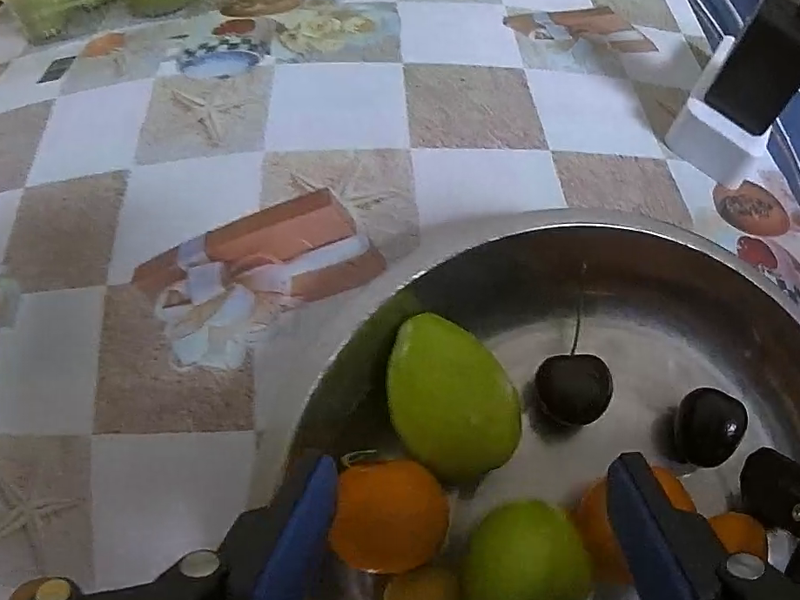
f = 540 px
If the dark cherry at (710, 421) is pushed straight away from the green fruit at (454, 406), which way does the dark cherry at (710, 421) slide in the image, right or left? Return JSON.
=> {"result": "right"}
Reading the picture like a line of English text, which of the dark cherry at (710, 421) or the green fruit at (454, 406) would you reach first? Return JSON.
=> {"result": "the green fruit"}
